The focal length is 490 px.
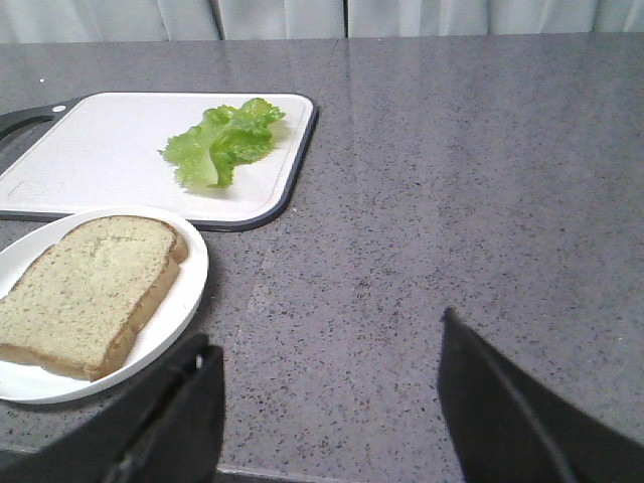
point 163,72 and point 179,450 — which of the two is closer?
point 179,450

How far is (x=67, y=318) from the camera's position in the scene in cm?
34.4

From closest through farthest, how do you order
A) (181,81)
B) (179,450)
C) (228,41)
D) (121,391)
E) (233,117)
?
1. (179,450)
2. (121,391)
3. (233,117)
4. (181,81)
5. (228,41)

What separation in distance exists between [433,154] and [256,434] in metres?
0.320

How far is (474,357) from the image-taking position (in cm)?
9.4

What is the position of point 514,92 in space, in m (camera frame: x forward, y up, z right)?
(0.577, 0.159, 0.227)

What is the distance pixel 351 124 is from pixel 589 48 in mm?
347

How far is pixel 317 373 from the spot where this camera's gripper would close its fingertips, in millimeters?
214

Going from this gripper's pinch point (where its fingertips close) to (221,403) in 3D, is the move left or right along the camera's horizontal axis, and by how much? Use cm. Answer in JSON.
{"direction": "left", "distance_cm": 2.5}

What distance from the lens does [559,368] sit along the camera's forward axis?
0.310 m

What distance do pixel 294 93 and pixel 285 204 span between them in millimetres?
230

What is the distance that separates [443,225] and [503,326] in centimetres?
10.7

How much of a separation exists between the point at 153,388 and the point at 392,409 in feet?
0.781

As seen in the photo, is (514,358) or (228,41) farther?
(228,41)

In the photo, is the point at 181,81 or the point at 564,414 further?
the point at 181,81

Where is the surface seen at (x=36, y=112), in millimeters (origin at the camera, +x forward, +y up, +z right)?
(615, 145, -347)

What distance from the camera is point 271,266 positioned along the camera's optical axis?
1.302 ft

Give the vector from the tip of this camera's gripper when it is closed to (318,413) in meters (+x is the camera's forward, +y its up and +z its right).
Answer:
(0.185, -0.079, -0.003)

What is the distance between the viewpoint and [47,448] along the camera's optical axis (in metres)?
0.071

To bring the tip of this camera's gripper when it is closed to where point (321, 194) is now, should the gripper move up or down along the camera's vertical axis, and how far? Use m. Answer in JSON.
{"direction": "up", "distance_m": 0.065}

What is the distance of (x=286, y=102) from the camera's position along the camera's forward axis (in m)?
0.592

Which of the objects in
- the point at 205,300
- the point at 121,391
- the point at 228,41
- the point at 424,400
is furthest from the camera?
the point at 228,41

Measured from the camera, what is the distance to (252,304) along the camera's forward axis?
0.369m

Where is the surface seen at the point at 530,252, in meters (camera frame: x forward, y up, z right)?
(0.385, -0.017, 0.164)

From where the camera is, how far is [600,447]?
0.218 feet

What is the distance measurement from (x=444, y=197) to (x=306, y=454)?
253 mm

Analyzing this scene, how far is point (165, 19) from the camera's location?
0.769 meters
